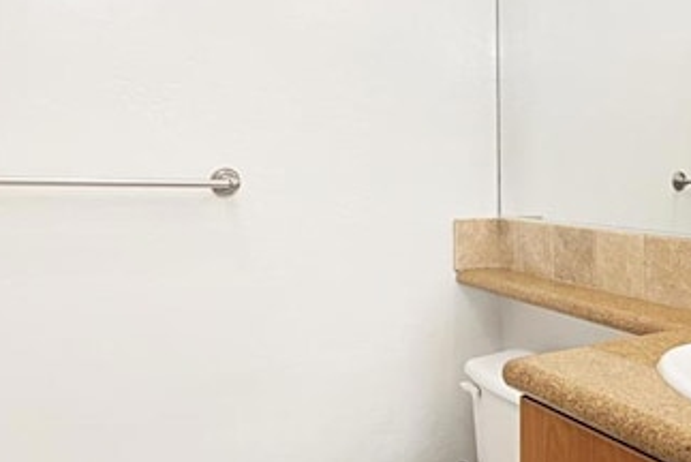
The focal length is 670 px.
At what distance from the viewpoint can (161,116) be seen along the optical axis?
5.17 feet

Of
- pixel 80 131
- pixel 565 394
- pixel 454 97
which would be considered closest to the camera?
pixel 565 394

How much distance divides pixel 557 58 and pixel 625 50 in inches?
8.5

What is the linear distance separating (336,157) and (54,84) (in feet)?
2.06

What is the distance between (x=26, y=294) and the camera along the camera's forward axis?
1.51m

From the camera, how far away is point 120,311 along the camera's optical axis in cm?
158

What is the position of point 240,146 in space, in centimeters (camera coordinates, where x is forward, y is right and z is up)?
(164, -24, 20)

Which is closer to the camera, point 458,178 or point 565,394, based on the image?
point 565,394

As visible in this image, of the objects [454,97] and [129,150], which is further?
[454,97]

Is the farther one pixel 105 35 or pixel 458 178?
pixel 458 178

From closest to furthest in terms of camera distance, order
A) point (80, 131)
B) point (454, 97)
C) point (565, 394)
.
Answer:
point (565, 394) < point (80, 131) < point (454, 97)

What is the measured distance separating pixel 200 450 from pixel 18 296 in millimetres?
522

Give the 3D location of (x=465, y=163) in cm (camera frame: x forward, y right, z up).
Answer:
(188, 35, 19)

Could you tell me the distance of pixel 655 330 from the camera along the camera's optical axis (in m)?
1.23

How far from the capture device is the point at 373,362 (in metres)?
1.81

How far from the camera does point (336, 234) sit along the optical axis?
175 cm

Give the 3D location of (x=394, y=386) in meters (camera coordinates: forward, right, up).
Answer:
(1.83, 0.14, -0.42)

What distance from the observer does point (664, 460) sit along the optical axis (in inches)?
29.5

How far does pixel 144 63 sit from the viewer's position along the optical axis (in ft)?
5.11

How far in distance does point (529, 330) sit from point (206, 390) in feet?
2.82

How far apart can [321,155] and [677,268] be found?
2.92 ft

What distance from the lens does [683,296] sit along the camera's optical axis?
4.43ft

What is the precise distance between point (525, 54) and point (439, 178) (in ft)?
1.39
